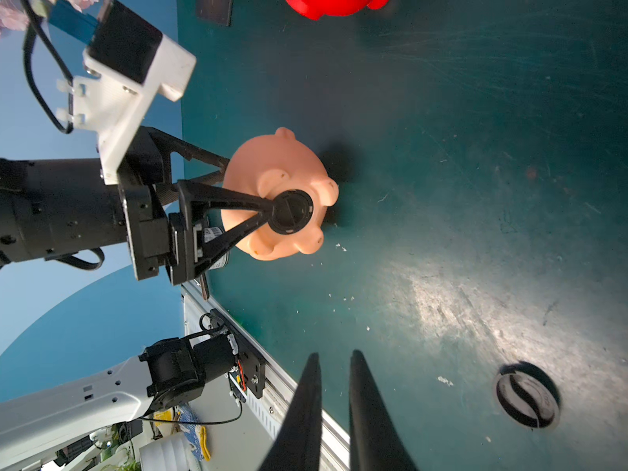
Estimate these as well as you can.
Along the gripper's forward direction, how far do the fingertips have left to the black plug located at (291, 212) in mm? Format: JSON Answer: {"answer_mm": 146}
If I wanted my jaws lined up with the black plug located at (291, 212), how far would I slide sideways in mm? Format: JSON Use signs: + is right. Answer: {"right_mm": -33}
